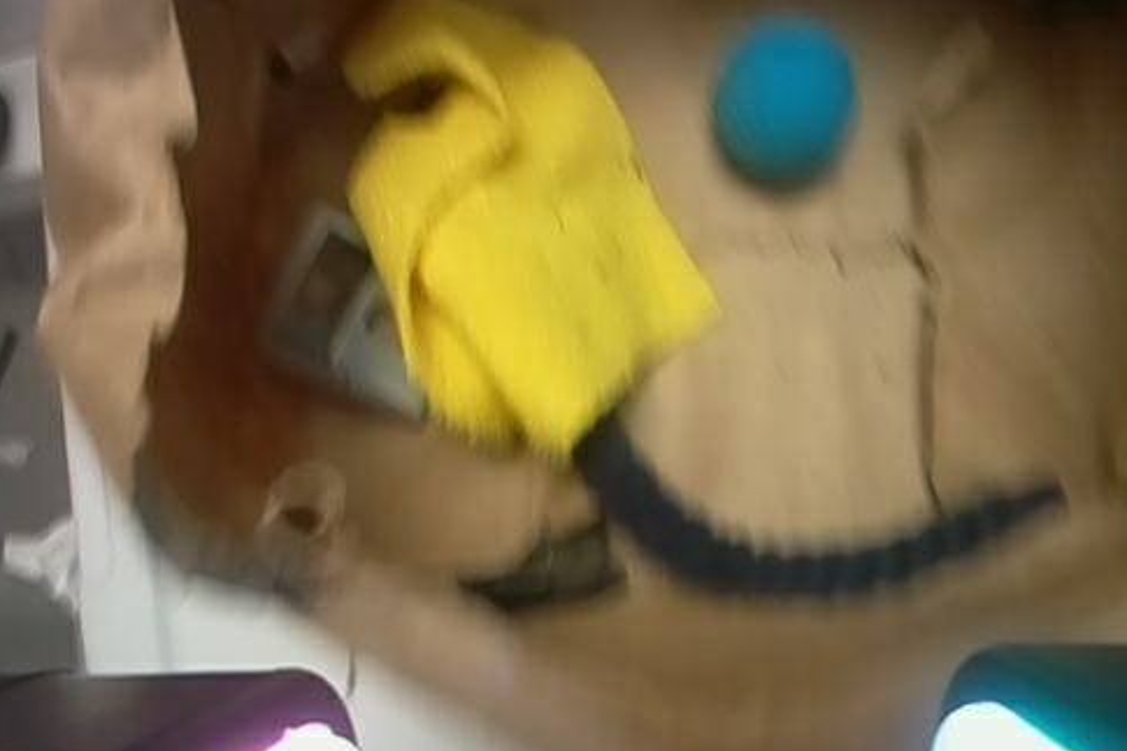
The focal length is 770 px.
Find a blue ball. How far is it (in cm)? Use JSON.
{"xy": [784, 96], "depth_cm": 22.1}
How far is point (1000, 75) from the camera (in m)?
0.24
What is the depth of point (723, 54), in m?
0.23
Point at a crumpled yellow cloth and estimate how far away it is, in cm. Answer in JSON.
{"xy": [512, 231], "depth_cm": 21.3}
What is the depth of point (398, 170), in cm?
20.5
